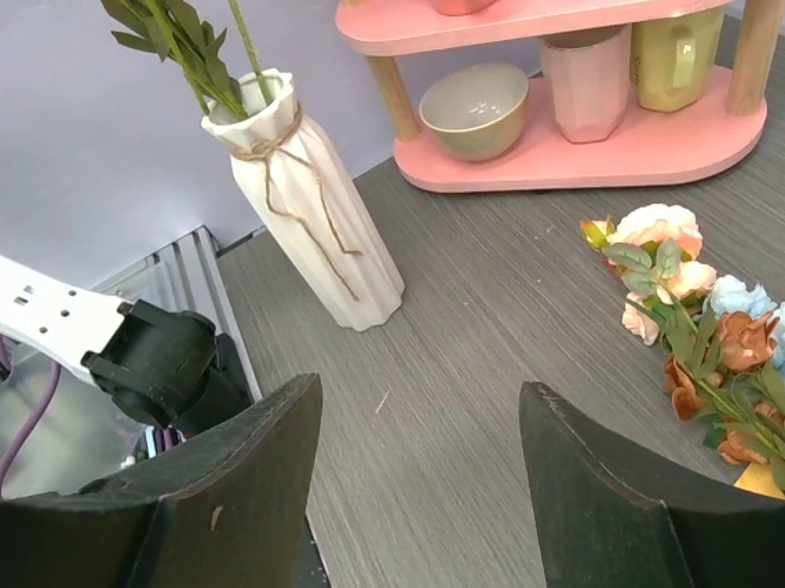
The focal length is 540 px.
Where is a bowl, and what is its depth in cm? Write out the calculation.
Location: (473, 109)
Edge pixels: (434, 135), (527, 88)
Apparent span = √((527 − 434)² + (135 − 88)²) = 104 px
True span ≈ 10.6 cm
Distance from the camera = focal length × true span / apparent span = 540 × 10.6 / 104 = 55.0 cm
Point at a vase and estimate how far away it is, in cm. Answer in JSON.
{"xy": [289, 171], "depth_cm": 38.7}
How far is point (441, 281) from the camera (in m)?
0.55
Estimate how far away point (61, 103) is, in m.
0.56
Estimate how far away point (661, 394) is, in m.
0.42
